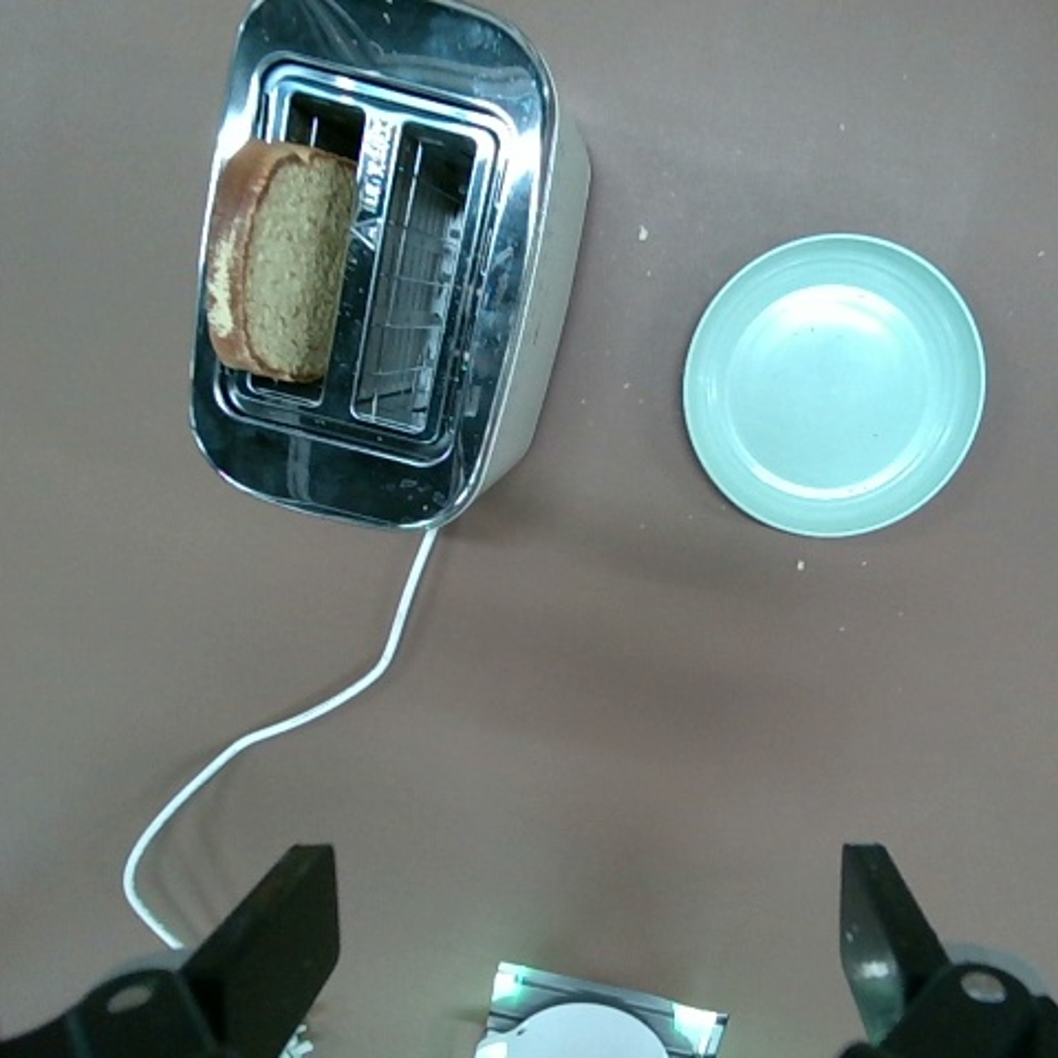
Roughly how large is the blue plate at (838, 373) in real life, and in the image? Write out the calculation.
Real span ≈ 19.8 cm
Edge pixels: (725, 494), (942, 277)
Span in the image = √((942 - 725)² + (494 - 277)²) = 307 px
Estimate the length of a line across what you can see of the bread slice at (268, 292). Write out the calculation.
Real span ≈ 10.0 cm
Edge pixels: (255, 373), (293, 145)
Span in the image = √((293 - 255)² + (373 - 145)²) = 231 px
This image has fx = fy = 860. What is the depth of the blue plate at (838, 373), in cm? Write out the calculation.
Depth = focal length · real span / span in the image = 860 · 19.8 / 307 = 55.5 cm
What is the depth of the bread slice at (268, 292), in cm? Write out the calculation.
Depth = focal length · real span / span in the image = 860 · 10.0 / 231 = 37.2 cm
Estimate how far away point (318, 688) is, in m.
0.65
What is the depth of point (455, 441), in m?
0.42
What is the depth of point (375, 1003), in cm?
72.2
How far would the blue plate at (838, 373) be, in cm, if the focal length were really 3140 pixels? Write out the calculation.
Depth = focal length · real span / span in the image = 3140 · 19.8 / 307 = 202.5 cm
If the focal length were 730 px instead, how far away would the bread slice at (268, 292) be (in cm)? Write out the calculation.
Depth = focal length · real span / span in the image = 730 · 10.0 / 231 = 31.6 cm
